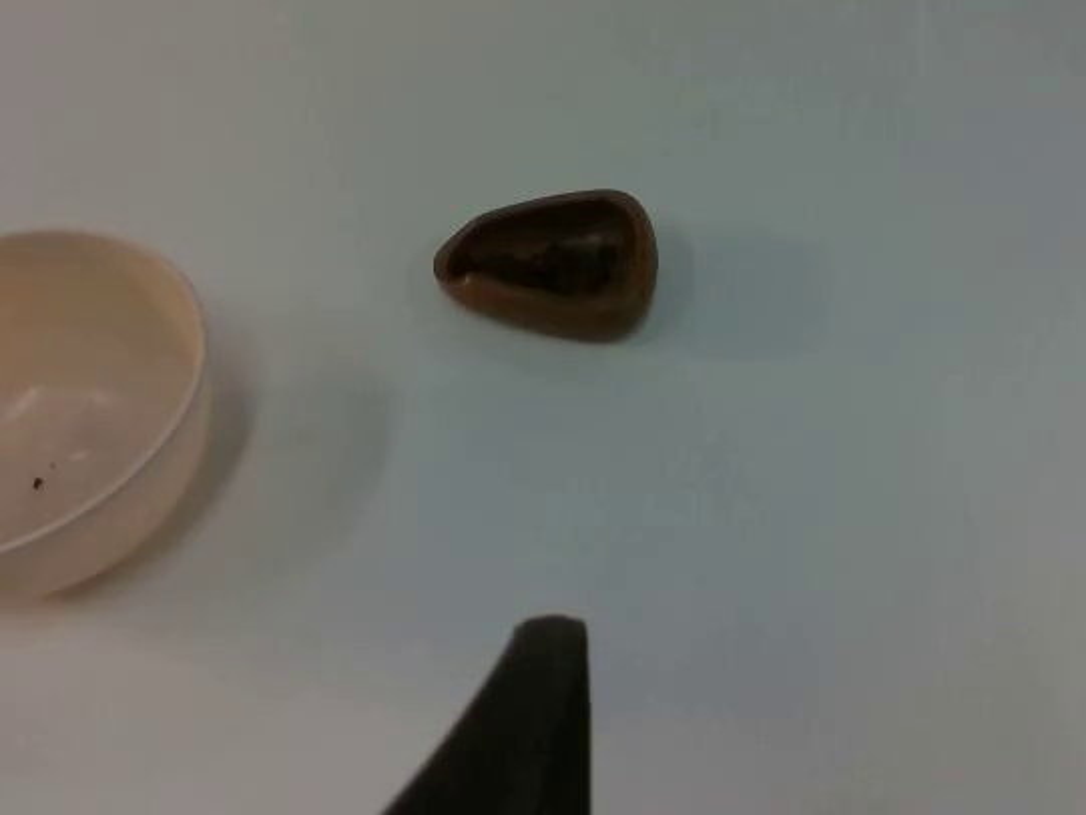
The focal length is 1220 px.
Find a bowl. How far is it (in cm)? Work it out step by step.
Pixel: (105, 392)
Endpoints: (104, 237), (104, 571)
Size in pixels = 571 − 237 = 334 px
True size ≈ 12.3 cm
Distance = focal length × true size / size in pixels = 1220 × 12.3 / 334 = 44.9 cm
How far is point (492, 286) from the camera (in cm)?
50.5
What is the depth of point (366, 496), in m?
0.46
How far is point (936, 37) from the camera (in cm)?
64.0
